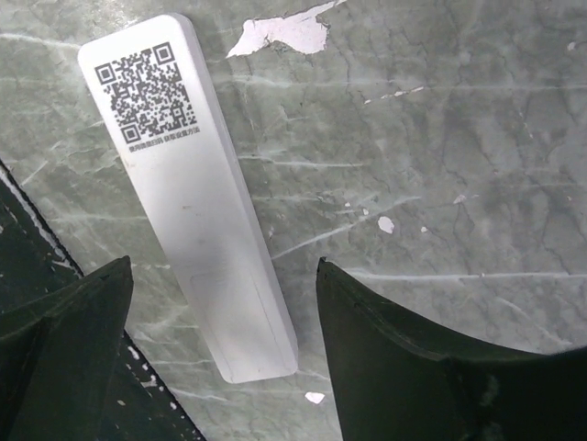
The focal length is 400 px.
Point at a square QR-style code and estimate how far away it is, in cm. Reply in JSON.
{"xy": [142, 83], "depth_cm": 12.2}
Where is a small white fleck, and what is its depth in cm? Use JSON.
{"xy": [315, 397], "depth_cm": 21.1}
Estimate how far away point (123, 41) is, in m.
0.12
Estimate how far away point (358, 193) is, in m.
0.16
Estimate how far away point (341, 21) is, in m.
0.13
